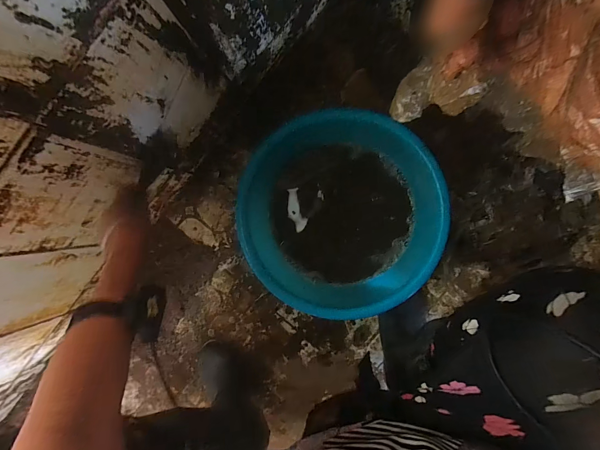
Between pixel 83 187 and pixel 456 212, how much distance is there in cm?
68.0

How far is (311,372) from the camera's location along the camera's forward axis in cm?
68.3

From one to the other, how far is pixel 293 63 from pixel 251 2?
0.717 feet

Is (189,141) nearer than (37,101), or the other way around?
(37,101)

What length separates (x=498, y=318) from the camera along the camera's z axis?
1.029 ft

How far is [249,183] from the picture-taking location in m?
0.569

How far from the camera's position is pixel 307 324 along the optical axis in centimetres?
68.9

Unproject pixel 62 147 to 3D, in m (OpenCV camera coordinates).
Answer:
(-0.300, -0.097, 0.390)

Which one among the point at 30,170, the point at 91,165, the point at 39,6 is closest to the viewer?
the point at 39,6

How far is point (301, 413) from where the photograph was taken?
68.8 cm

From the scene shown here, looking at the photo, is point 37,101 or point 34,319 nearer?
point 37,101

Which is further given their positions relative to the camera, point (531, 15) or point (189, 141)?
point (189, 141)

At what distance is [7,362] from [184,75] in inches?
25.59

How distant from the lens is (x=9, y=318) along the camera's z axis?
53.3cm

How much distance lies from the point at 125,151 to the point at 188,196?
0.244 meters

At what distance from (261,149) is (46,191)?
1.050 ft

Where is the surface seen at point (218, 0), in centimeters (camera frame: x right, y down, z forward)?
(-11.6, -31.9, 43.8)

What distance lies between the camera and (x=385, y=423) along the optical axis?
0.343 metres

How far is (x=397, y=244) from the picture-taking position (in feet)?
2.077

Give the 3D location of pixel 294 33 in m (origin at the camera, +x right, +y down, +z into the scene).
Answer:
(-0.012, -0.414, 0.666)

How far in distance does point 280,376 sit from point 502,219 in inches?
21.81

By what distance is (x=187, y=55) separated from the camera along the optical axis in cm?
45.8

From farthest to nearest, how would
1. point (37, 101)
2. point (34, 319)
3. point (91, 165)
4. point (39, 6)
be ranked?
point (34, 319) → point (91, 165) → point (37, 101) → point (39, 6)
